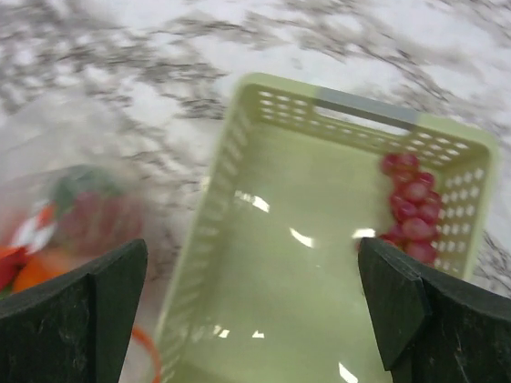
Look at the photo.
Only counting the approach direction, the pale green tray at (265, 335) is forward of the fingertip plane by 0.036 m.
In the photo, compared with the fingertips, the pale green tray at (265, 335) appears lower.
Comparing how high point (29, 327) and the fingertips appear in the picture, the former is lower.
